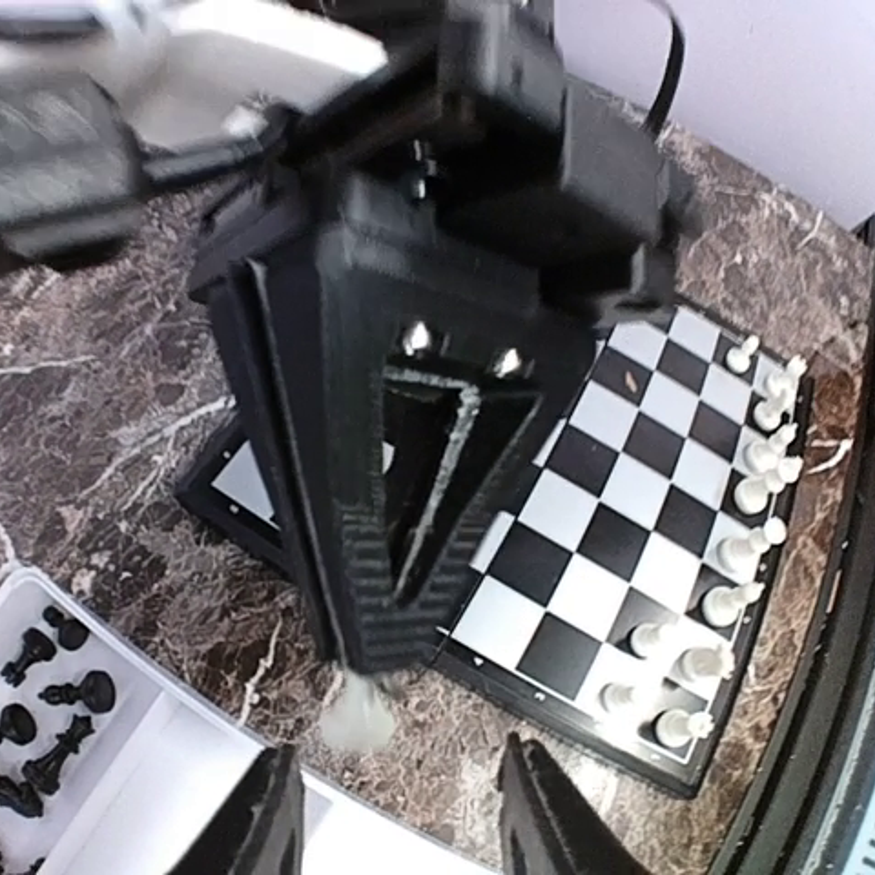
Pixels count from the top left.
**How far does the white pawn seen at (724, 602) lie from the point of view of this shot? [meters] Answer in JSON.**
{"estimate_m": 0.262}

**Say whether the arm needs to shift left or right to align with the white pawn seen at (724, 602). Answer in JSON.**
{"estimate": "right"}

